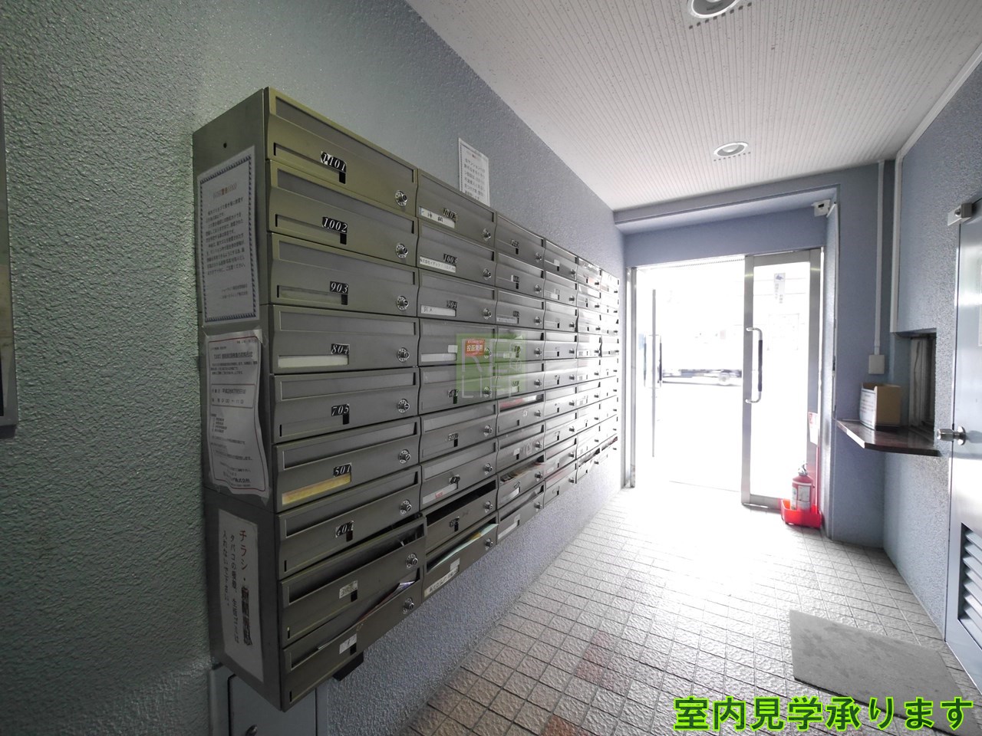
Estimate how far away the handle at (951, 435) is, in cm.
165.5
